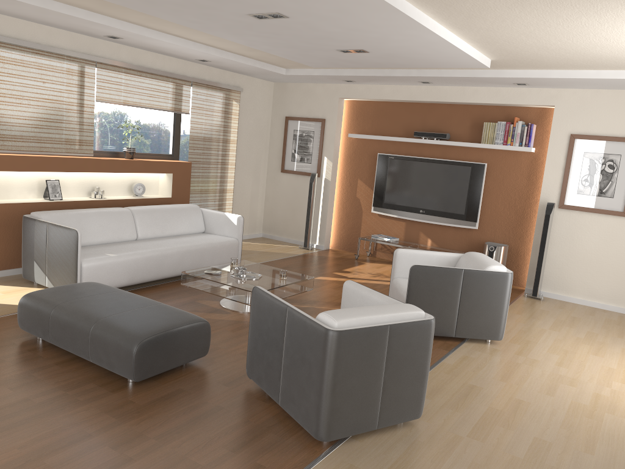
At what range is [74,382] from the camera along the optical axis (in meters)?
3.32

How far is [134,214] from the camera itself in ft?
19.6

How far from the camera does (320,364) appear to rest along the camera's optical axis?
9.12 ft

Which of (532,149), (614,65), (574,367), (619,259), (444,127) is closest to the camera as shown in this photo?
(574,367)

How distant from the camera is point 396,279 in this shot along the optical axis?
5.21 meters

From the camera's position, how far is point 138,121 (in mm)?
6535

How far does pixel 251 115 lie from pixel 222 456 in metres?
6.37

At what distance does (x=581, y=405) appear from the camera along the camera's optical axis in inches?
145

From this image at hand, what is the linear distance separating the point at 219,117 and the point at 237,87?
0.56 m

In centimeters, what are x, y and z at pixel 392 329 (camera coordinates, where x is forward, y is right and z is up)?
(292, 43, -51)

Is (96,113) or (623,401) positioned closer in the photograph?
(623,401)

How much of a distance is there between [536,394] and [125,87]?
5361mm

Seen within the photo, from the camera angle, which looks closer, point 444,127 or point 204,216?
point 204,216

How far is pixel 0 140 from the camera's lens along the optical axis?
17.2 feet

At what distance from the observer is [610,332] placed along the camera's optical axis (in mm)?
5448

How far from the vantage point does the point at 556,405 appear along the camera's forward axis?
3637mm

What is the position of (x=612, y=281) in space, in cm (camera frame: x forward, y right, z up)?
(630, 349, -54)

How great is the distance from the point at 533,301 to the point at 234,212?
14.6 ft

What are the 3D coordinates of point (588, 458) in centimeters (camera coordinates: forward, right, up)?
(300, 153, -124)

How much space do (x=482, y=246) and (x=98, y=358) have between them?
5.39 m

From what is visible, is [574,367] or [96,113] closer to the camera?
[574,367]

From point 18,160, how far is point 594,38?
5.29 meters

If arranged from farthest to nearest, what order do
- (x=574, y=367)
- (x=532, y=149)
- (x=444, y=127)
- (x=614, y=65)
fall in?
(x=444, y=127)
(x=532, y=149)
(x=614, y=65)
(x=574, y=367)
